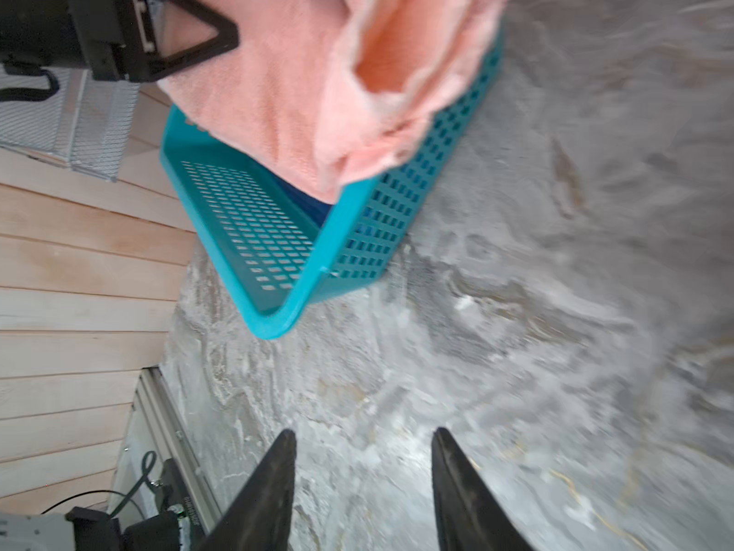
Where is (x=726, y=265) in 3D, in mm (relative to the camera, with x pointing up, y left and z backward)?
(4, -162, -141)

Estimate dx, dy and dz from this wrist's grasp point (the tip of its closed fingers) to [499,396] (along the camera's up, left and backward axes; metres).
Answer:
(-0.021, -0.084, -0.098)

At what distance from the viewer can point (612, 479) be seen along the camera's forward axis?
15.6 cm

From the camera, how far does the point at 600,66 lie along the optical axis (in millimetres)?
180

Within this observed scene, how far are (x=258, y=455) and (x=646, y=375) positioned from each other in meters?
0.344

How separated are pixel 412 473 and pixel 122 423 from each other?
2.182 ft

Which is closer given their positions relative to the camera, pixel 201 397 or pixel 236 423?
pixel 236 423

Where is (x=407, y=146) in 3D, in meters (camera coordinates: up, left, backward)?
(0.051, -0.017, -0.128)

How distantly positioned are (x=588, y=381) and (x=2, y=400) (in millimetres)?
762

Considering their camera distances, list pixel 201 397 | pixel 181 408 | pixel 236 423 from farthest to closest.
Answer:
pixel 181 408 > pixel 201 397 > pixel 236 423

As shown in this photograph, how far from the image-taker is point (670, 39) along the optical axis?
0.162m

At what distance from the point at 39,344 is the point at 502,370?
673 millimetres

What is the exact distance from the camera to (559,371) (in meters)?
0.175

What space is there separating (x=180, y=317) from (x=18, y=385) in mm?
259

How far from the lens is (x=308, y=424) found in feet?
0.969

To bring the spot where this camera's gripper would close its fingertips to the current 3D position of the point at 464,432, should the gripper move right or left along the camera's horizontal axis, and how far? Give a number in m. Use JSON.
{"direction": "right", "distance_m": 0.066}

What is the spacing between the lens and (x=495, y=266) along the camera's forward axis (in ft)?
0.670

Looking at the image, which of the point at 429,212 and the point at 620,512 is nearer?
the point at 620,512

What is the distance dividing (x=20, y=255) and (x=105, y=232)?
0.102 m

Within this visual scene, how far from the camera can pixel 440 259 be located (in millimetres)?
230

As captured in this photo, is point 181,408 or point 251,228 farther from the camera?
point 181,408

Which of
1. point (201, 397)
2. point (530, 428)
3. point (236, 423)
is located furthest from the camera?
point (201, 397)

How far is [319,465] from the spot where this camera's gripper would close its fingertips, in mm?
219

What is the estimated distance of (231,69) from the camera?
0.754ft

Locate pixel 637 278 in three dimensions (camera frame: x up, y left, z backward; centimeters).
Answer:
(-0.2, -13.9, -15.9)

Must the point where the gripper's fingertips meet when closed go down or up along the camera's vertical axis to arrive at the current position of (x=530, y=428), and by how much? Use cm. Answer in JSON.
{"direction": "down", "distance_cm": 3.4}

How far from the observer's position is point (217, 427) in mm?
397
